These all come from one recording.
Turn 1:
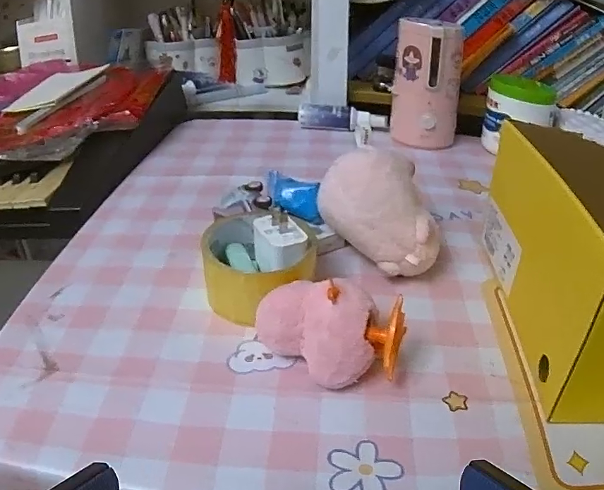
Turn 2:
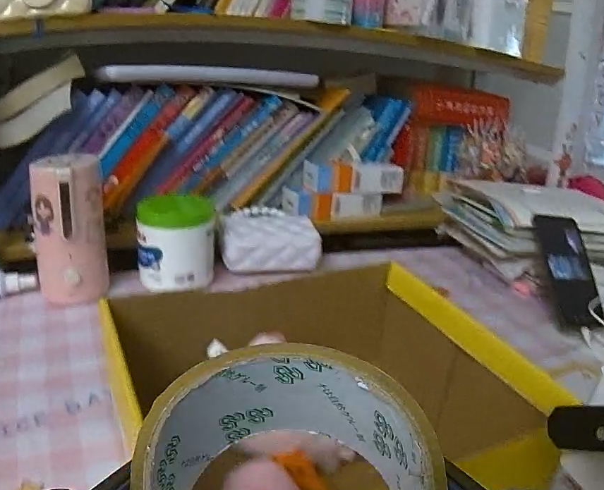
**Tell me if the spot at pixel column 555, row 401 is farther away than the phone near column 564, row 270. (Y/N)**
N

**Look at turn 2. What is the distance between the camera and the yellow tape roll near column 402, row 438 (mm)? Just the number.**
125

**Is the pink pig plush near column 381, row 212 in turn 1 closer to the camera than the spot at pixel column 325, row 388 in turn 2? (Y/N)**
N

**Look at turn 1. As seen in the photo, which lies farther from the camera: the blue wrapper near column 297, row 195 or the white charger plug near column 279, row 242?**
blue wrapper

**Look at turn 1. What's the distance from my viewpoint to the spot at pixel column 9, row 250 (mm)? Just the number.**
1017

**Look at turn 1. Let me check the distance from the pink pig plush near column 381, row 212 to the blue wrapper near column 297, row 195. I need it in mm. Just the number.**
88

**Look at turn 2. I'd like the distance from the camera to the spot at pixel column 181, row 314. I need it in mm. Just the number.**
376

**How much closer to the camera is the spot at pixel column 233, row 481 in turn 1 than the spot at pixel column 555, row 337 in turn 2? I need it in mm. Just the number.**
346

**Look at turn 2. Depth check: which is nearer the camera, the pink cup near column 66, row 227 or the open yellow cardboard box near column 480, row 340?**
open yellow cardboard box

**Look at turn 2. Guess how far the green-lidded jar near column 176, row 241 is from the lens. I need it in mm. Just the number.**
591

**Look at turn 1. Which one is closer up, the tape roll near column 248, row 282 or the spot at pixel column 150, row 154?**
tape roll near column 248, row 282

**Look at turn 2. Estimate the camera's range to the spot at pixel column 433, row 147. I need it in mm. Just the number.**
934

